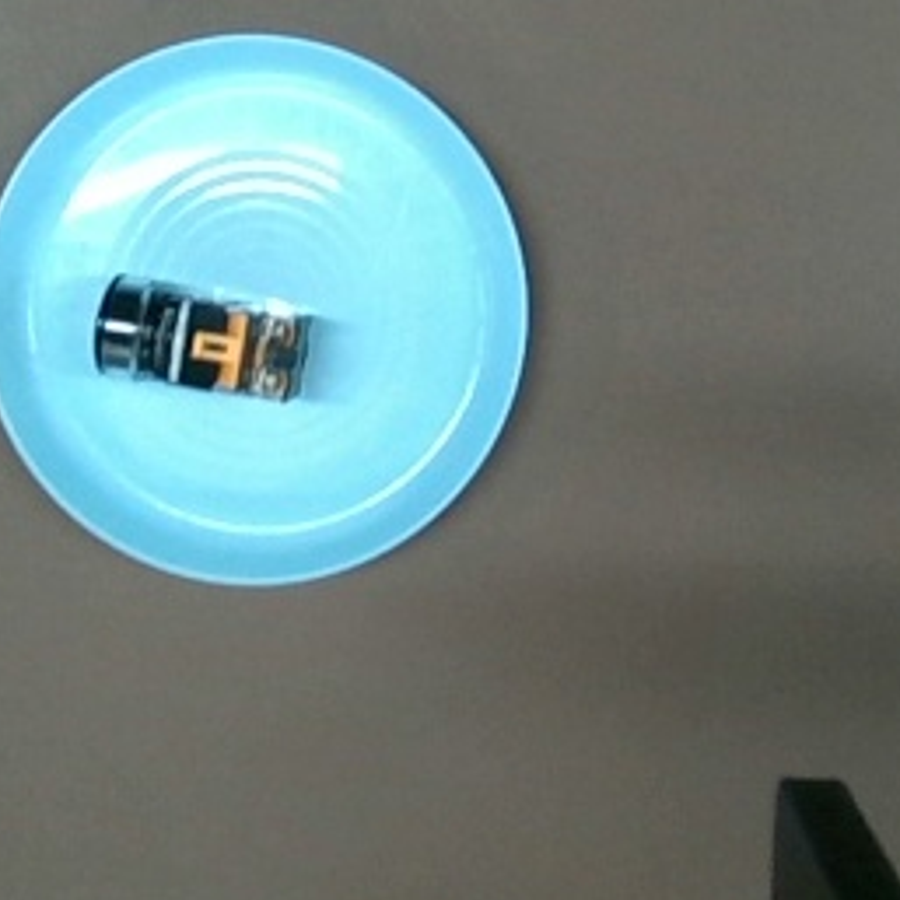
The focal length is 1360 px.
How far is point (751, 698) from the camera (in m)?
0.481
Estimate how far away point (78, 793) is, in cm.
48.5
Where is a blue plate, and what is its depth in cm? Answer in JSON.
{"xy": [243, 166], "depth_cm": 46.7}
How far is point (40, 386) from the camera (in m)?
0.470
